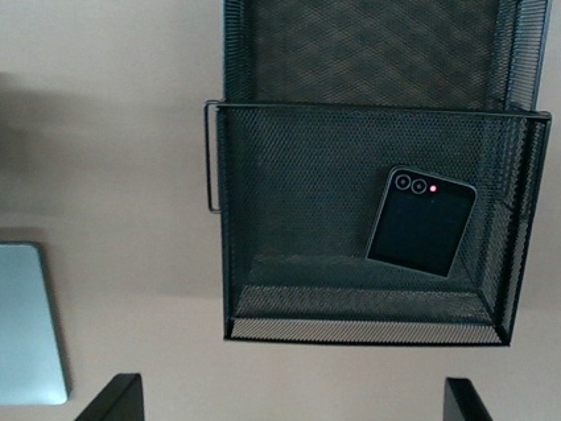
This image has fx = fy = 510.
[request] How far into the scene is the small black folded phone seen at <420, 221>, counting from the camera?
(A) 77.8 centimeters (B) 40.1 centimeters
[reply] (B)
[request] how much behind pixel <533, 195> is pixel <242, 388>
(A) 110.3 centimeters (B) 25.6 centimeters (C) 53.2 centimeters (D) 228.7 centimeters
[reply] (B)
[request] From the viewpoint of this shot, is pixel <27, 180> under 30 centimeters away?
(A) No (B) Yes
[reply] (A)
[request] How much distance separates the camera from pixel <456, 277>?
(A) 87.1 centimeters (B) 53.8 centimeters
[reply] (B)
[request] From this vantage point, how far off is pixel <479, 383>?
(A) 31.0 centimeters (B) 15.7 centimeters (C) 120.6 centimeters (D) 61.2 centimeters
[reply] (D)
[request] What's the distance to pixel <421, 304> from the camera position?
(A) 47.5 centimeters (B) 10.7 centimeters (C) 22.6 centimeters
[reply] (A)
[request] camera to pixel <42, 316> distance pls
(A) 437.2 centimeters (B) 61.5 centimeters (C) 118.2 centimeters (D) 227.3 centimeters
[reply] (B)
